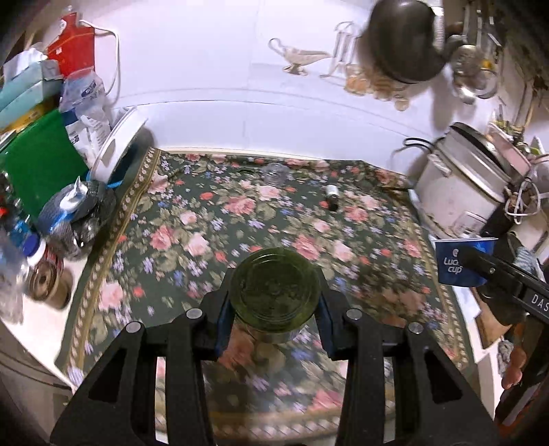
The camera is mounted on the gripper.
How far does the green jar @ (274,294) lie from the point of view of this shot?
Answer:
Roughly 9.1 centimetres from the viewpoint.
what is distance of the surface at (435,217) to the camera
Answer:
41.6 centimetres or so.
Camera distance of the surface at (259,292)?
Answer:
Looks like 9.1 centimetres.
